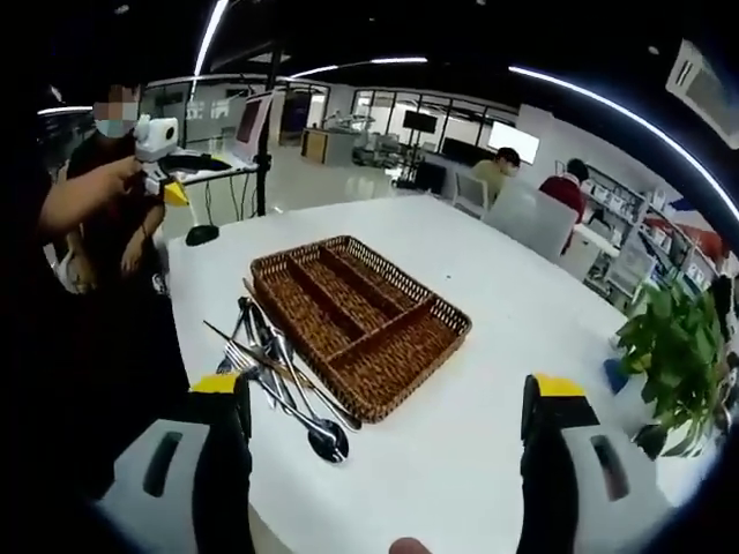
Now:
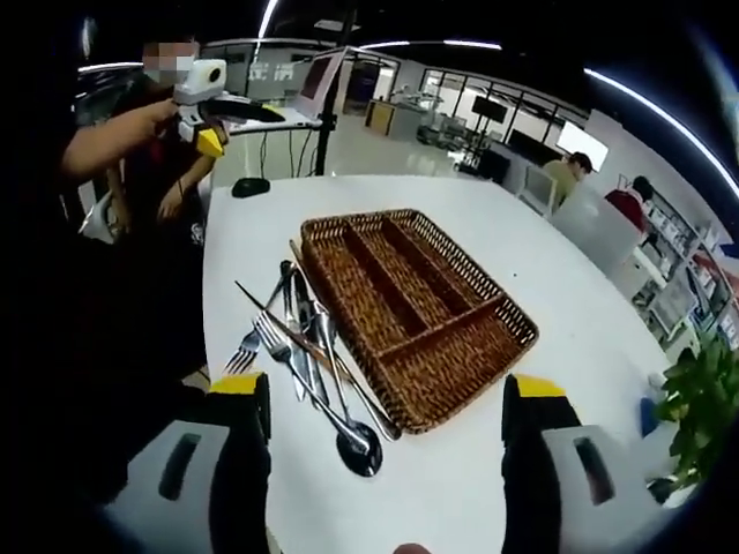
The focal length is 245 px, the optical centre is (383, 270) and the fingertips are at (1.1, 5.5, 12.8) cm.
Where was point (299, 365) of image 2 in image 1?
[267, 380]
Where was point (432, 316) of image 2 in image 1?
[372, 324]
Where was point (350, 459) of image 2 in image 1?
[322, 451]
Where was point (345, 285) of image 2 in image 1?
[295, 310]
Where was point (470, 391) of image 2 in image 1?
[415, 381]
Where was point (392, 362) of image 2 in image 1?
[342, 367]
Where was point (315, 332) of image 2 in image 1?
[276, 352]
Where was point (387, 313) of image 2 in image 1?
[333, 328]
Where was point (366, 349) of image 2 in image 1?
[317, 357]
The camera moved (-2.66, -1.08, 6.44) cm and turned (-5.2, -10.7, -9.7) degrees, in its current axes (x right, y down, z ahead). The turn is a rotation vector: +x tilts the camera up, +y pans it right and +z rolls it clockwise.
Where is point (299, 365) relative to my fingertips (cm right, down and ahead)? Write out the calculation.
Same point in image 1: (267, 380)
Lens distortion: too large to triangulate
Estimated depth: about 26.1 cm
Right of the camera: about -9.8 cm
Down from the camera: about 11.3 cm
From the fingertips = (right, down, depth) - fingertips = (-9.8, 11.3, 26.1) - (1.1, 5.5, 12.8) = (-10.9, 5.8, 13.3) cm
Between the fingers? no
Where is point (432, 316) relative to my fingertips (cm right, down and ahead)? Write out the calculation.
Same point in image 1: (372, 324)
Lens distortion: too large to triangulate
Estimated depth: about 35.4 cm
Right of the camera: about 7.3 cm
Down from the camera: about 7.0 cm
From the fingertips = (right, down, depth) - fingertips = (7.3, 7.0, 35.4) - (1.1, 5.5, 12.8) = (6.2, 1.5, 22.6) cm
Between the fingers? no
